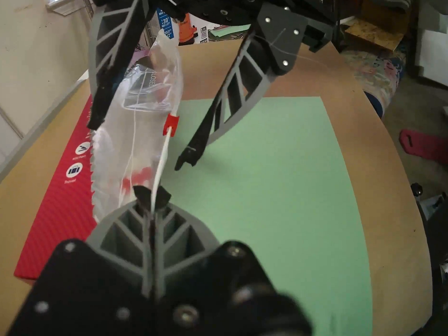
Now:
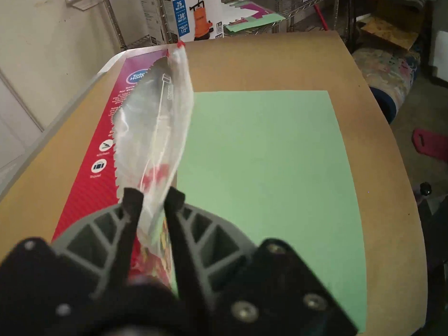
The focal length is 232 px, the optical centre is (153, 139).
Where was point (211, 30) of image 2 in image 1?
[196, 35]
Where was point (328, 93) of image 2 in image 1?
[321, 99]
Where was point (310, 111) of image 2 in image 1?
[304, 118]
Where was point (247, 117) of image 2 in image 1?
[237, 127]
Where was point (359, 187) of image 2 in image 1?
[362, 203]
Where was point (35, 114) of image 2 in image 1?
[16, 123]
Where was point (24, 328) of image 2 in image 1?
on the gripper
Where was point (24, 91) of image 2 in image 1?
[4, 99]
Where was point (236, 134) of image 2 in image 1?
[226, 146]
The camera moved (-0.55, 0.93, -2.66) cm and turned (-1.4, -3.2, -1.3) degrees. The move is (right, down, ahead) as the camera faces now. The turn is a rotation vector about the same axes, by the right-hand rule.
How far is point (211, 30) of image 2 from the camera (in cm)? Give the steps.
Match in image 1: (196, 35)
Lens distortion: small
Corrected for the turn = (196, 35) rotated by (1.4, 3.2, 1.3) degrees = (213, 28)
Shift in x = 213 - 211 = 2 px, too small to triangulate
Depth by eye ≈ 82.0 cm
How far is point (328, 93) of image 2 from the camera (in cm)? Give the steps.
Match in image 1: (321, 99)
Lens distortion: too large to triangulate
Depth by eye ≈ 28.3 cm
